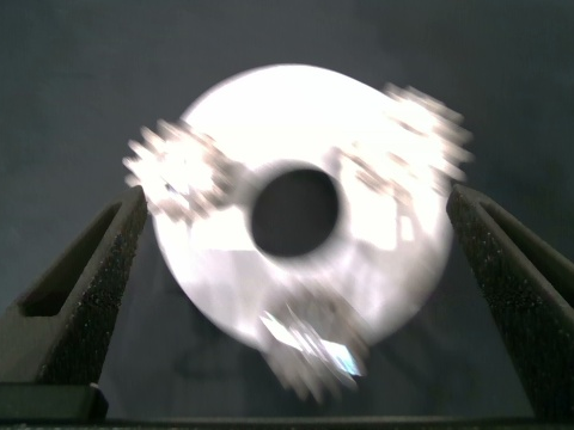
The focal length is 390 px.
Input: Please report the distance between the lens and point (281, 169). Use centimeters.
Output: It's about 18.8 centimeters away.
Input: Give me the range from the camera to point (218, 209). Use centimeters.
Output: Estimated at 18.5 centimeters.
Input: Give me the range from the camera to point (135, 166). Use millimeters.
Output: About 178 millimeters.
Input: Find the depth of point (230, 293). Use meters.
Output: It's roughly 0.192 meters from the lens.
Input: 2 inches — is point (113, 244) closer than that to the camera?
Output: nope
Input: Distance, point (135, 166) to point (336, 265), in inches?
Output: They're about 4.2 inches apart.
